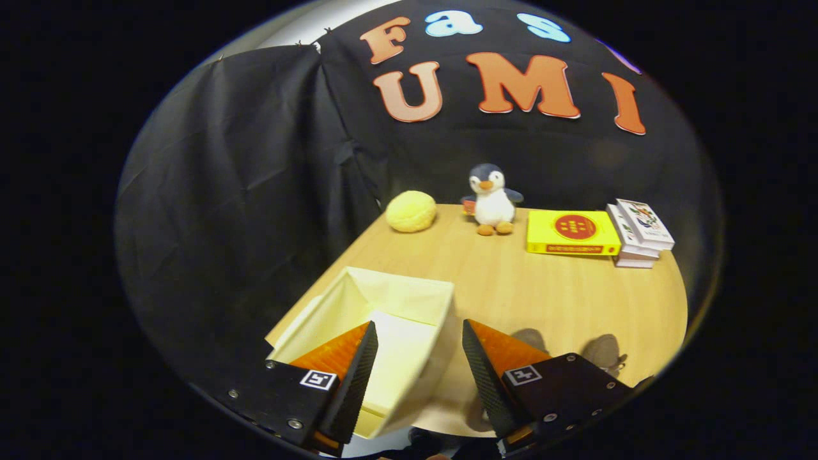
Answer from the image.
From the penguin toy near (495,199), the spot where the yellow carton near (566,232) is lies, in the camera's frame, 16.7 cm right, 11.2 cm down and 11.5 cm back.
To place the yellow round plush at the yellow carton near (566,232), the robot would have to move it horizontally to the right in the image.
